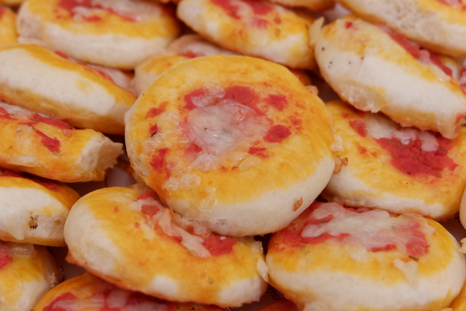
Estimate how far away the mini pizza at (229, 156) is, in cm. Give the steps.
Opposite edges: (126, 142), (332, 142)
Actual size ≈ 7.6 cm
Apparent size = 332 - 126 = 206 px
Focal length ≈ 970 px
Distance = focal length * actual size / apparent size = 970 * 7.6 / 206 = 35.8 cm
